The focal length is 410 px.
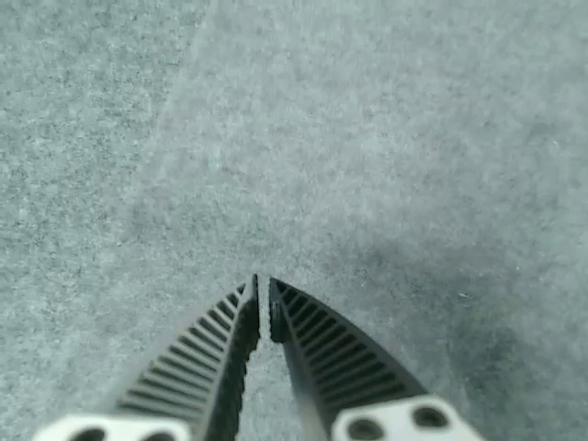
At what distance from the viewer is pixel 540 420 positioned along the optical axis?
0.208m

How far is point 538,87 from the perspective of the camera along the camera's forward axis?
0.255 meters

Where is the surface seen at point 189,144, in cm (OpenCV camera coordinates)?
(-6.3, -4.6, 25.4)

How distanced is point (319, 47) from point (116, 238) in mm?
173

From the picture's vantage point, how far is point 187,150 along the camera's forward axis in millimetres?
253

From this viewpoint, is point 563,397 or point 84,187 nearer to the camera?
point 563,397

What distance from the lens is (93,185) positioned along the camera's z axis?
0.816ft

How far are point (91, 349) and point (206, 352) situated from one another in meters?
0.161

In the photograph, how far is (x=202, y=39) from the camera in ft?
0.896

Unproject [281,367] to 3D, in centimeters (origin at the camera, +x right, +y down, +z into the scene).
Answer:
(-0.6, 7.7, 21.9)

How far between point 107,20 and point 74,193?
0.402 ft

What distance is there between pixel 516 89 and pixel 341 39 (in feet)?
0.370

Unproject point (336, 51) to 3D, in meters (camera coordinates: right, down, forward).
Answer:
(0.029, -0.108, 0.267)

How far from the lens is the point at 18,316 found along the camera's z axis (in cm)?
23.0

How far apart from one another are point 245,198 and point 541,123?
0.598ft

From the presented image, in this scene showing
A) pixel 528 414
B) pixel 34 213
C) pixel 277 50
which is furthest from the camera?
pixel 277 50

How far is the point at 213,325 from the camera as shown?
4.10 inches

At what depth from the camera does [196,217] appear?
0.242 metres

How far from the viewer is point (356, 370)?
0.090 metres

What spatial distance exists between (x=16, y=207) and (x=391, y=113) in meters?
0.232

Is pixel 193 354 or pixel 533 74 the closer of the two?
pixel 193 354

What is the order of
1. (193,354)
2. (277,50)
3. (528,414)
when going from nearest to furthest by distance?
(193,354), (528,414), (277,50)

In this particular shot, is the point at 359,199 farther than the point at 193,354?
Yes
